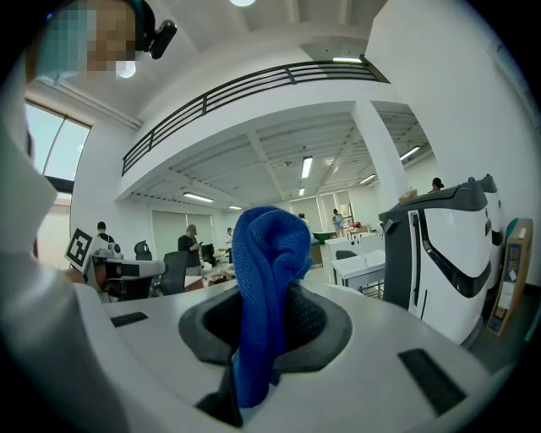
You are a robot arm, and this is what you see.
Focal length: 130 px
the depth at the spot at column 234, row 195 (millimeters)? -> It's 5008 mm away.
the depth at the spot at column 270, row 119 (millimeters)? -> It's 1365 mm away.
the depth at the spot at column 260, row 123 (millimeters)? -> It's 1398 mm away.
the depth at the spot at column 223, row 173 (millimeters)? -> It's 3041 mm away.
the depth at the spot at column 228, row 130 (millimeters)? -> It's 1415 mm away.
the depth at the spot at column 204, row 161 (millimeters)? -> It's 2350 mm away.
